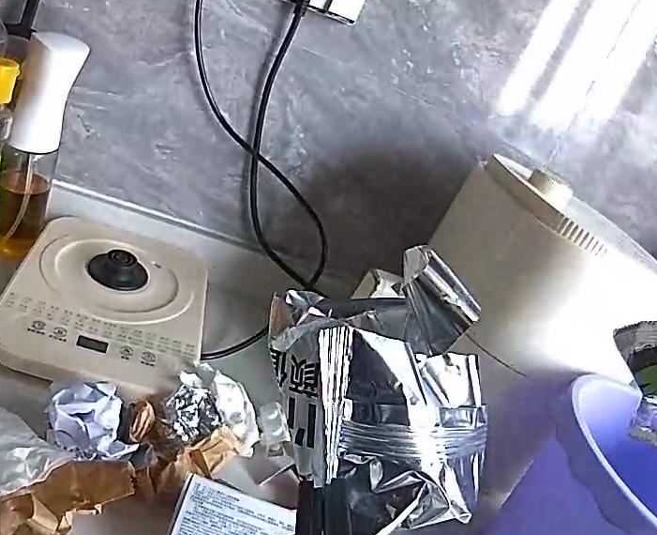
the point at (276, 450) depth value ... 17.0 in
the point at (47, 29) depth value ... 18.8 in
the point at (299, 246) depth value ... 24.6 in
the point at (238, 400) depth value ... 16.4 in
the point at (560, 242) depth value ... 15.5 in
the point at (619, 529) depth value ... 11.3 in
